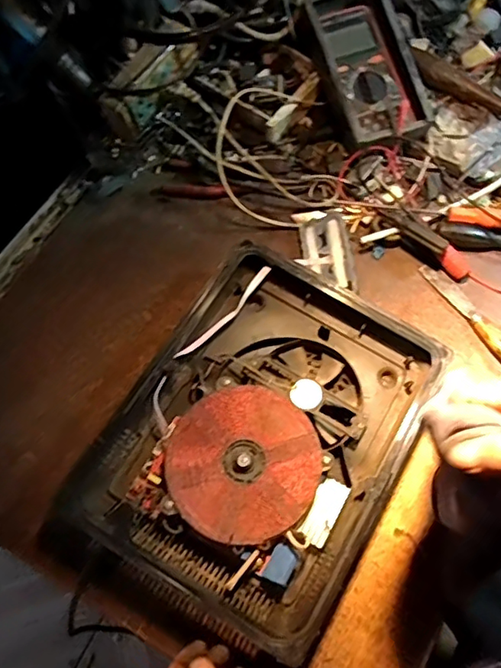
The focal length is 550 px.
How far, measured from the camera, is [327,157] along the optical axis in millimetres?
681

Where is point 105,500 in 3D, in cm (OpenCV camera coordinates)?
(-14.1, 16.2, 54.5)

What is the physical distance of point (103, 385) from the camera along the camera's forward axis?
1.962 feet

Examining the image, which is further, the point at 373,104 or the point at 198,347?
the point at 373,104

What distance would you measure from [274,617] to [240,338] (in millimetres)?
276

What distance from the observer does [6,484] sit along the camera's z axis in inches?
21.97

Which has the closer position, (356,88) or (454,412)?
(454,412)

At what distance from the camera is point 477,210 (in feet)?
2.050

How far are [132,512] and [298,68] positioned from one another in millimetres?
586

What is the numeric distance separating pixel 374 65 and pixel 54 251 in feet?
1.456

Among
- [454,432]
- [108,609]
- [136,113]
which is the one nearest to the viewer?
[454,432]

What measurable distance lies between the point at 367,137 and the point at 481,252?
19.5 centimetres

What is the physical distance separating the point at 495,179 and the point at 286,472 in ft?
1.465

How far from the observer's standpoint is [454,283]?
636 mm

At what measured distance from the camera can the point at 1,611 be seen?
1.189 m

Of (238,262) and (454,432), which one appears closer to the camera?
(454,432)

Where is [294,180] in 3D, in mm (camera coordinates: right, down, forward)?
(56, -192, 684)

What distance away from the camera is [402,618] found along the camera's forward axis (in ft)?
1.703

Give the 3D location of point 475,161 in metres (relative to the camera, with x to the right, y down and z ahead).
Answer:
(0.273, -0.209, 0.650)

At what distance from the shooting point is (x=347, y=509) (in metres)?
0.533

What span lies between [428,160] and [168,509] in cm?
49.7

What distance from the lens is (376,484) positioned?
0.512 m

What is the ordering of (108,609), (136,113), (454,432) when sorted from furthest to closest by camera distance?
(136,113) → (108,609) → (454,432)
